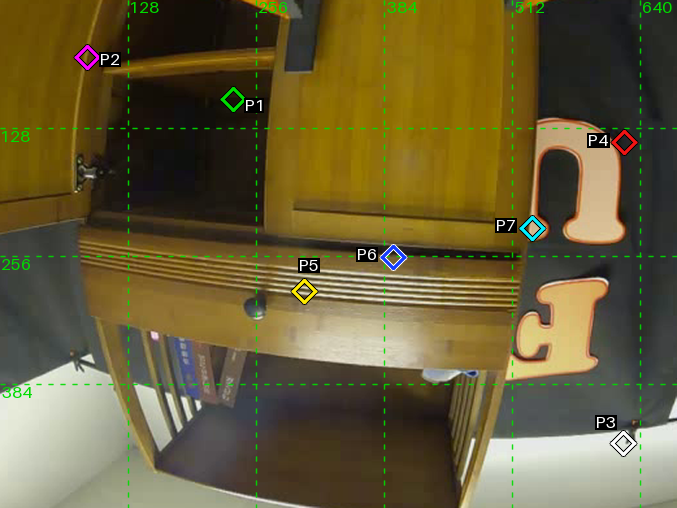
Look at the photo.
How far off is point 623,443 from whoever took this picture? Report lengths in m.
~1.082 metres
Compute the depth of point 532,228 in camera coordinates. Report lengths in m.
~0.841 metres
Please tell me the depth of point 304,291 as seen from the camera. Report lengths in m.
~0.442 metres
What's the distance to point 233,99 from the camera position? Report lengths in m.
~0.709 metres
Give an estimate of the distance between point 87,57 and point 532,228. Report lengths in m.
~0.898 metres
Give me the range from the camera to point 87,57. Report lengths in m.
~0.403 metres
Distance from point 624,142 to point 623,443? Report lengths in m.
~1.185 metres
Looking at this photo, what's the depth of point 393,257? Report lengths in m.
~0.411 metres
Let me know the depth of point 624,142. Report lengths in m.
~0.773 metres
